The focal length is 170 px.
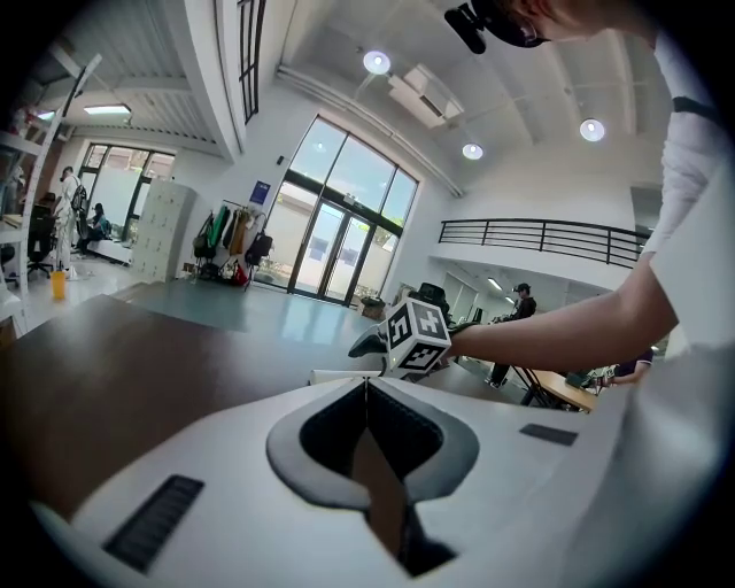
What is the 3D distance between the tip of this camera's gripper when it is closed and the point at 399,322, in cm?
14.4

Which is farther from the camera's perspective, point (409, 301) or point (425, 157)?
point (425, 157)

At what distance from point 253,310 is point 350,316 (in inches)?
89.25

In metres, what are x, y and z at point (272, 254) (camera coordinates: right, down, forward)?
(-2.223, -0.930, 3.786)

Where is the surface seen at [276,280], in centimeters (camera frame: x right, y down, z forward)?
(-222.6, -31.5, 400.2)

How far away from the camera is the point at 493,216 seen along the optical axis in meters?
4.089

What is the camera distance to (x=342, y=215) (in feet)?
14.231

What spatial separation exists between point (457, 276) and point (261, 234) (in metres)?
6.916

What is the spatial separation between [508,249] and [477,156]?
2.599m

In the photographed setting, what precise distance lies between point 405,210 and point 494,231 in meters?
2.699

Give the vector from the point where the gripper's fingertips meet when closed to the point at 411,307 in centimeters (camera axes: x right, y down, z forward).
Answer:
(5.5, -3.4, 13.1)

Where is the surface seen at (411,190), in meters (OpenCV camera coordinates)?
(1.454, -3.355, 5.063)

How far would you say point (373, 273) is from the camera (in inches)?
205.98

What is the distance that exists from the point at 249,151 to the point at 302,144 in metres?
1.268

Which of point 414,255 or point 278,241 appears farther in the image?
point 414,255

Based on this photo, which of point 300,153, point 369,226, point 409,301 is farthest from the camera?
point 369,226

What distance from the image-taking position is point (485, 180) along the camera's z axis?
4.322 meters

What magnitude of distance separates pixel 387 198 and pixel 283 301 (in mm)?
4046

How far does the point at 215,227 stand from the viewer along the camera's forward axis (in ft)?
8.299

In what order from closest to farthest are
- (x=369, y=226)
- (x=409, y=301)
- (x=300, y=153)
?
(x=409, y=301), (x=300, y=153), (x=369, y=226)

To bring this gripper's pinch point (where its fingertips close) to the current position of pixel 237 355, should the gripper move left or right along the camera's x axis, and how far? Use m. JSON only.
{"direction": "left", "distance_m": 0.326}

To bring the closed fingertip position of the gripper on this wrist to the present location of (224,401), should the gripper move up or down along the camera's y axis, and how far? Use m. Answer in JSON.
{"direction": "down", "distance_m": 0.141}

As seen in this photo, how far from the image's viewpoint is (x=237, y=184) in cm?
275.4

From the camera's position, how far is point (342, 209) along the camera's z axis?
429.2 centimetres

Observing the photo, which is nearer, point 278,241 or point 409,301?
point 409,301

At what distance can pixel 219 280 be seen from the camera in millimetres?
3010

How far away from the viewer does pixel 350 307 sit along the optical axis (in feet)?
16.875
